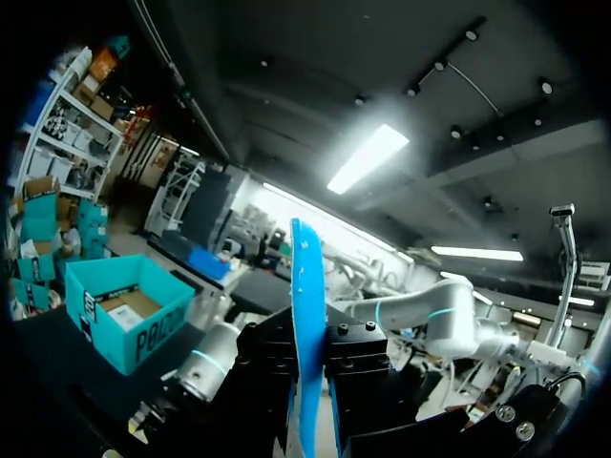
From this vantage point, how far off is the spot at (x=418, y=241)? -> The spot at (x=418, y=241) sits about 4794 millimeters away.
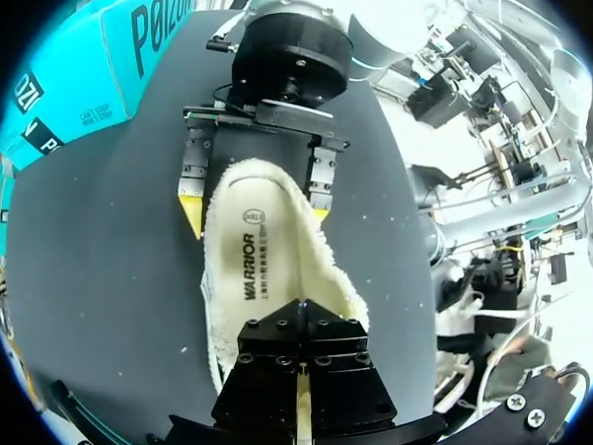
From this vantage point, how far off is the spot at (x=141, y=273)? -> The spot at (x=141, y=273) sits about 140 millimeters away.
